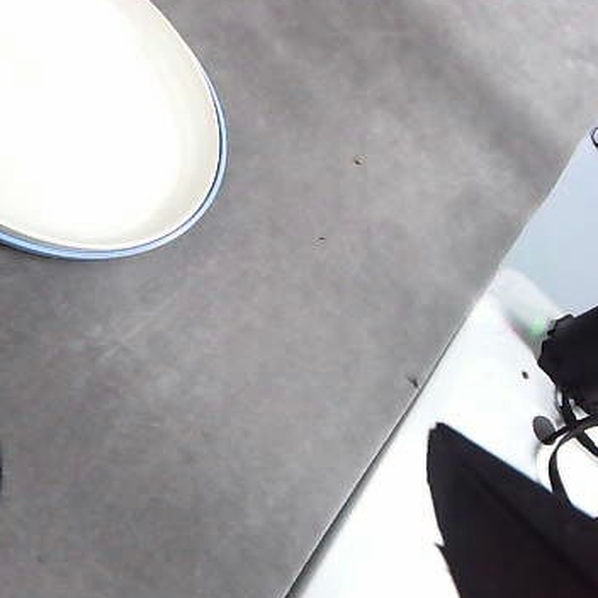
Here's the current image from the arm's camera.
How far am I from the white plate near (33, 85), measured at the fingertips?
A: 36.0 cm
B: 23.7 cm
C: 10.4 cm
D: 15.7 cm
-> A: 36.0 cm
